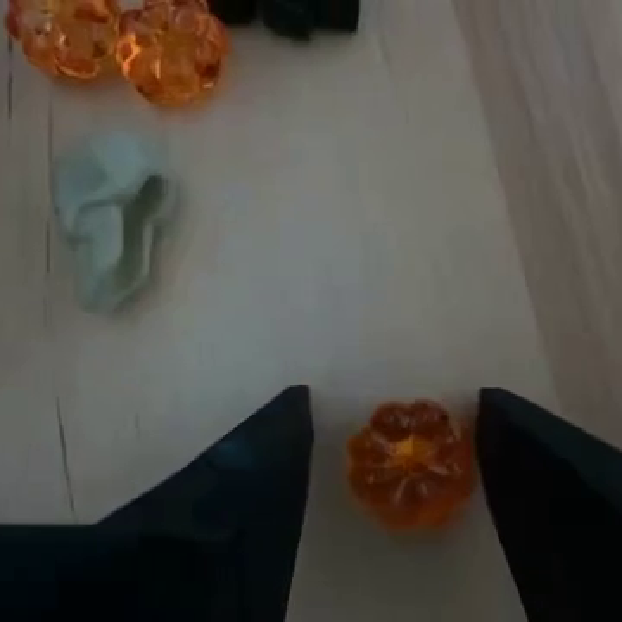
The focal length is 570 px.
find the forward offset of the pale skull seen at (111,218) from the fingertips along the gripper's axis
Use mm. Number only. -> 8
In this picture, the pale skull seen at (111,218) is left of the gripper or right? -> left
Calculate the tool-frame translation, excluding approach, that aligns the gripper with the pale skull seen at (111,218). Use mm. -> left 52, up 36
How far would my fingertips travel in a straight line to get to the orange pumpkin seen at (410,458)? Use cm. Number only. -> 1.6
